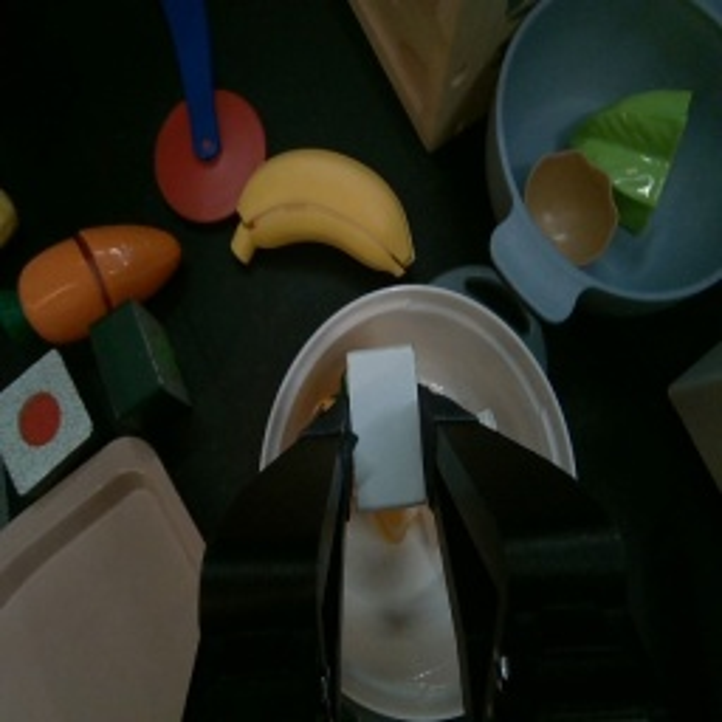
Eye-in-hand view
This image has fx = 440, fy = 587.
What is the true 3D distance from the point at 314,235 to the banana near 320,207?
Answer: 1.2 centimeters
The green leaf is how far from the camera?
Answer: 22.2 centimeters
Point to the pink board, then give the depth in centimeters.
Answer: 100,596, 21.6 centimeters
Where in the image can you see the blue bowl?
Answer: 579,88
What's the z-distance of the point at 283,345 from the camera?
Answer: 23.6 centimeters
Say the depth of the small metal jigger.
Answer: No small metal jigger in this image
